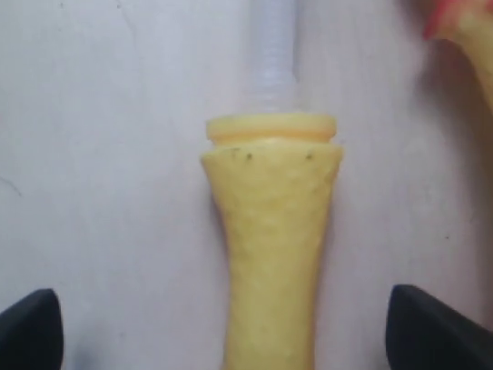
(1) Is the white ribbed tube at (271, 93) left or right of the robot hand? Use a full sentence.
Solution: In the photo, the white ribbed tube at (271, 93) is found to the right of the gripper.
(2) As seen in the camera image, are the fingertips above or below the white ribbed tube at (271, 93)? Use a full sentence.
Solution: In the camera image, the fingertips are below the white ribbed tube at (271, 93).
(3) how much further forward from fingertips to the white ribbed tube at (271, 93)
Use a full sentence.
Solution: Ignoring sideways offset, the white ribbed tube at (271, 93) is ahead of the fingertips along the gripper's axis by 49 millimetres.
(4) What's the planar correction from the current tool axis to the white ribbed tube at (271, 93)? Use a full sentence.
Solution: The alignment correction needed for the white ribbed tube at (271, 93) in the end effector's frame is 15 millimetres to the right and 55 millimetres up.
